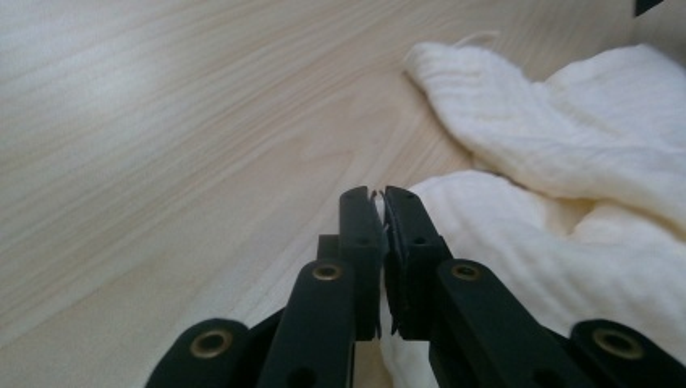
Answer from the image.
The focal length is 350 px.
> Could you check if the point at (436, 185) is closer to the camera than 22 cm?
Yes
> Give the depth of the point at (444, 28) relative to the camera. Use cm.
23.9 cm
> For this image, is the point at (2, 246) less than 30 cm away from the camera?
Yes
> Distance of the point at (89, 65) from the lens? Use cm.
16.6 cm
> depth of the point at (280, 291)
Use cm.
12.0 cm
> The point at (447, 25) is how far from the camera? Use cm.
24.2 cm
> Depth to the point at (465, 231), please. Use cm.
11.2 cm
